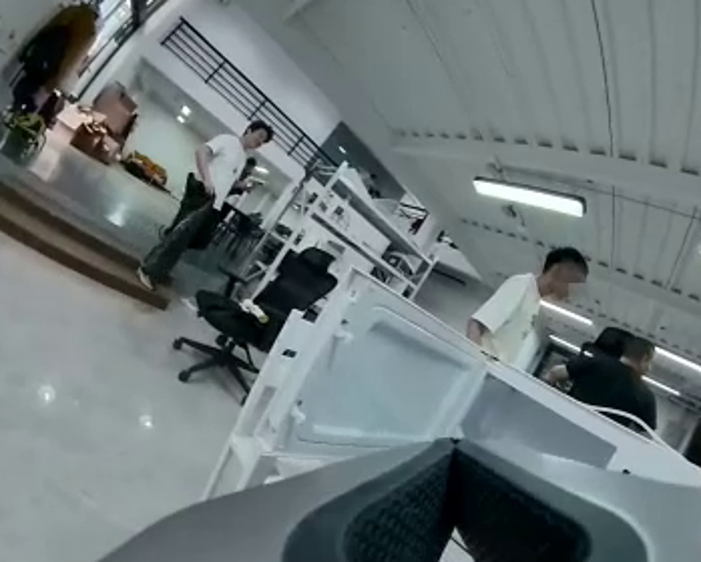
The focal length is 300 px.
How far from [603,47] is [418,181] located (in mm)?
2736

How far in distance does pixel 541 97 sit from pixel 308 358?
233.7 cm

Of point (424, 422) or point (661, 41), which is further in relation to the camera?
point (661, 41)

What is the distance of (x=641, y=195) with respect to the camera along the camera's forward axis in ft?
5.236

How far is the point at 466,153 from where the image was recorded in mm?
2635

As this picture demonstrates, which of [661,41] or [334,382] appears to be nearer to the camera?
[334,382]

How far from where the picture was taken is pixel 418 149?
124.05 inches

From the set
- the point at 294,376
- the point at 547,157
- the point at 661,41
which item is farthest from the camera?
the point at 547,157

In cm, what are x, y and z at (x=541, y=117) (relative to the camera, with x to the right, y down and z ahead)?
(134.5, -127.5, 181.4)

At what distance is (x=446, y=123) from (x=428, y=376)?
291.8cm

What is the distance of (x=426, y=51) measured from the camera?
6.646ft

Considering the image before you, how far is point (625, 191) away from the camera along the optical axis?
67.02 inches

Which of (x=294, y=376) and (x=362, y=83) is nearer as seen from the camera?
(x=294, y=376)

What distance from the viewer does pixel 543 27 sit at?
121.2 centimetres

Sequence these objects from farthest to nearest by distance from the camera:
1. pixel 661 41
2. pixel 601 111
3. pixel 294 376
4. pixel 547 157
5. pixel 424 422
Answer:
pixel 547 157, pixel 601 111, pixel 661 41, pixel 424 422, pixel 294 376

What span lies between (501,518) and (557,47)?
7.192ft

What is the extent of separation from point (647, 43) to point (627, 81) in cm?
29.0

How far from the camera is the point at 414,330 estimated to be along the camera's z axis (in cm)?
39.9

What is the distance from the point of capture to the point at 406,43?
2080 millimetres

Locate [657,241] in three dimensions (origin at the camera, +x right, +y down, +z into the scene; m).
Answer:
(2.680, -0.398, 1.799)

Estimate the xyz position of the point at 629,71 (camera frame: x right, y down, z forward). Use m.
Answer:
(1.427, -1.229, 1.014)

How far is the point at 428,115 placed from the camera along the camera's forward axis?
277.3 centimetres

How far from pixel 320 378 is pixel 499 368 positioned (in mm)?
355
